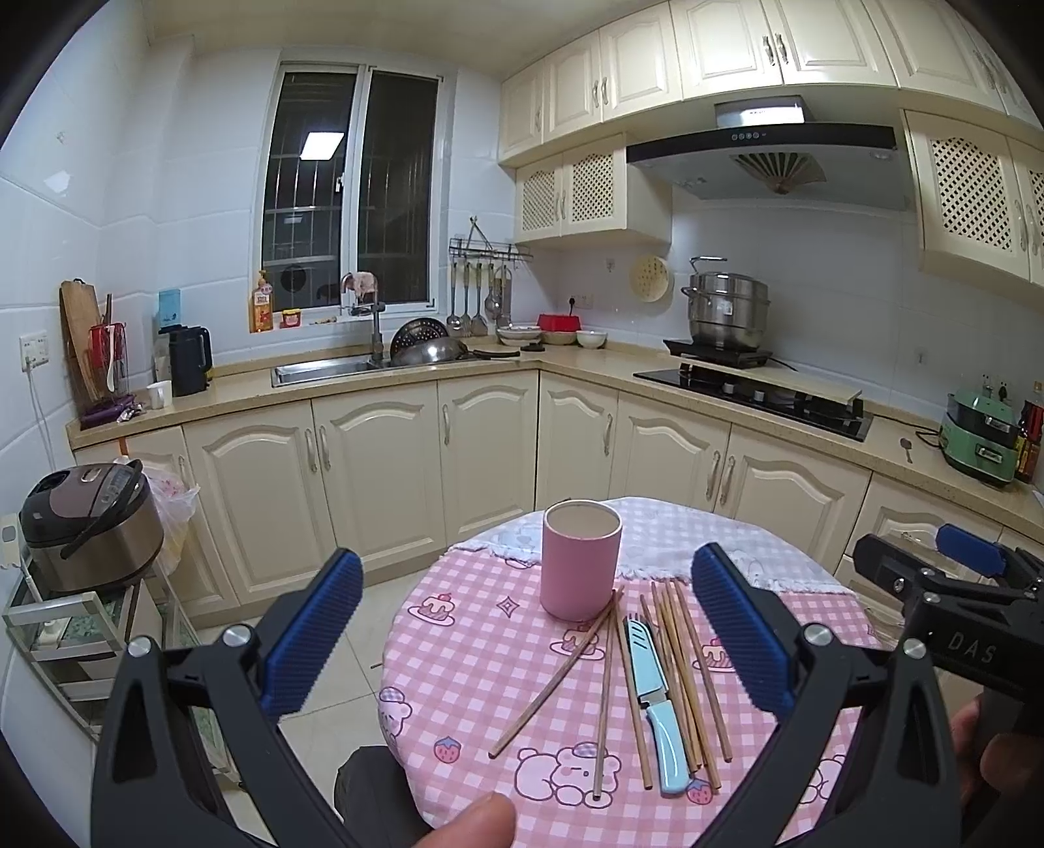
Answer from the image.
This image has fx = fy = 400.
Q: Planning a pinch grasp on the pink cup: how wide is it?
A: 2.1 centimeters B: 4.0 centimeters C: 7.4 centimeters D: 1.1 centimeters
A: C
Q: Could you figure out which of the light blue knife and the pink cup is farther away?
A: the pink cup B: the light blue knife
A: A
